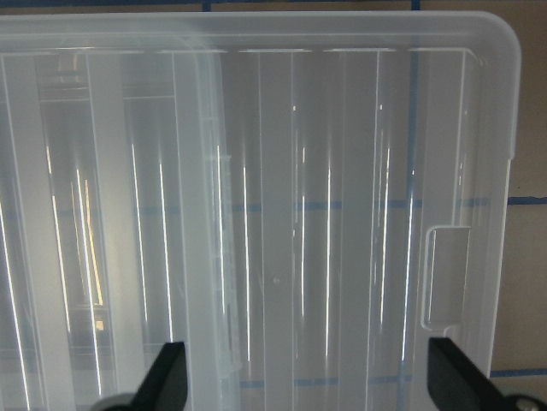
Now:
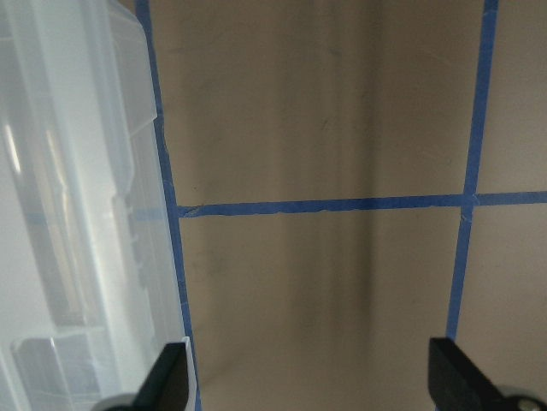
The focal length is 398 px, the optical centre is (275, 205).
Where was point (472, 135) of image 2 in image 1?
[408, 162]
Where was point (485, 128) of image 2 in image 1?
[416, 157]
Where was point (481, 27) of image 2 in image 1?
[408, 98]
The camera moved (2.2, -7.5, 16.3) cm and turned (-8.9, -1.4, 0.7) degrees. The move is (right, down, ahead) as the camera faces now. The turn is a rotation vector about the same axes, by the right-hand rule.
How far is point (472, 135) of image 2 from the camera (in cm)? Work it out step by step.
Same point in image 1: (408, 162)
Lens distortion: small
Corrected for the turn = (408, 162) rotated by (8.9, 1.4, -0.7) degrees = (422, 95)
Shift in x = 422 - 472 = -50 px
Pixels from centre = 422 - 275 = 147 px
Depth = (focal length × move right - pixels from centre × move ahead) / shift = (398 × 2.2 - 147 × 16.3) / (-50) = (875.6 - 2396.1) / (-50) = -1520.5 / (-50) = 30.4 cm
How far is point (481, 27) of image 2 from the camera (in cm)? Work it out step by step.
Same point in image 1: (408, 98)
Lens distortion: small
Corrected for the turn = (408, 98) rotated by (8.9, 1.4, -0.7) degrees = (425, 25)
Shift in x = 425 - 481 = -56 px
Pixels from centre = 425 - 275 = 150 px
Depth = (focal length × move right - pixels from centre × move ahead) / shift = (398 × 2.2 - 150 × 16.3) / (-56) = (875.6 - 2445) / (-56) = -1569.4 / (-56) = 28.0 cm
